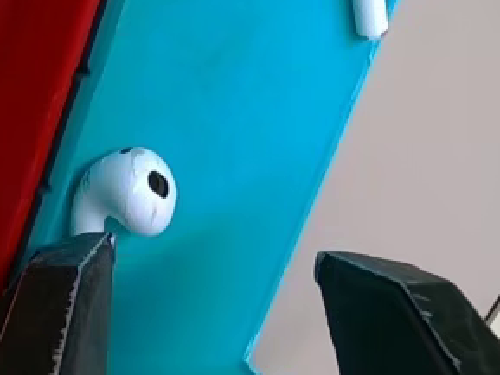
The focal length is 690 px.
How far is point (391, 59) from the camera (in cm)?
15.3
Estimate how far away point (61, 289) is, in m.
0.078
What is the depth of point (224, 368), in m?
0.152
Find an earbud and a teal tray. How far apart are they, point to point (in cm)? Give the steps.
Earbud: at (123, 189), depth ≈ 11.1 cm
Teal tray: at (260, 69), depth ≈ 13.0 cm
Difference across the image ≈ 3.4 cm
Depth difference = 13.0 - 11.1 = 1.9 cm
Straight-line distance = √(difference across the image² + depth difference²) = √(3.4² + 1.9²) = 3.9 cm
